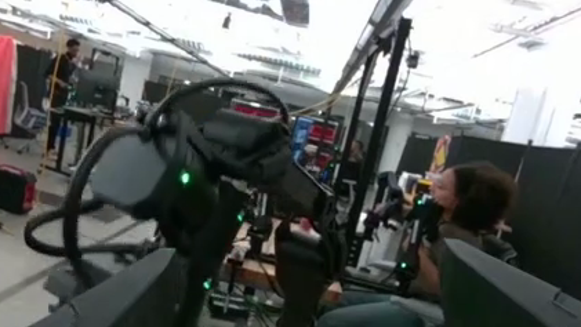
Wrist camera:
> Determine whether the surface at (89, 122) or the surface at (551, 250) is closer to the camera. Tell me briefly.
the surface at (551, 250)
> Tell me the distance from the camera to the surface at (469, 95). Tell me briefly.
Its depth is about 5.38 m.
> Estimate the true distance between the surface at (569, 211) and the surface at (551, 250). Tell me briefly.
My estimate is 0.30 m.
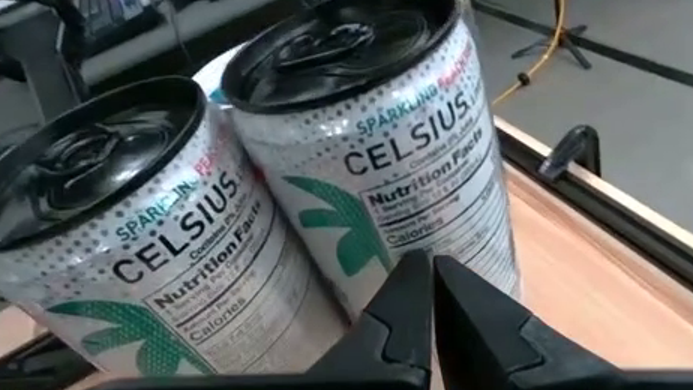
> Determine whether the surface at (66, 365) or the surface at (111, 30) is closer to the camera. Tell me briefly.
the surface at (66, 365)
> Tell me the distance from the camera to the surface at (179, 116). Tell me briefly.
Its depth is about 0.11 m.
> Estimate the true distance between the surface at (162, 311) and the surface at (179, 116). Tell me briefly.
My estimate is 0.04 m.
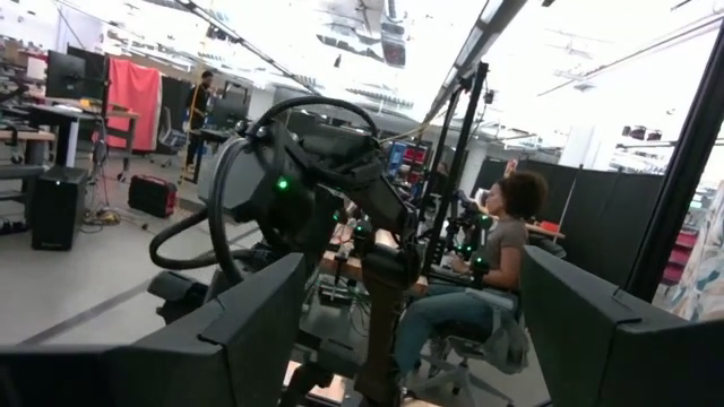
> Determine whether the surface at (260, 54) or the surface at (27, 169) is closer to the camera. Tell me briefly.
the surface at (27, 169)
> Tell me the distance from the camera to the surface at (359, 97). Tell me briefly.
Its depth is about 5.37 m.
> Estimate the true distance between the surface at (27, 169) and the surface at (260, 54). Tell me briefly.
My estimate is 3.16 m.
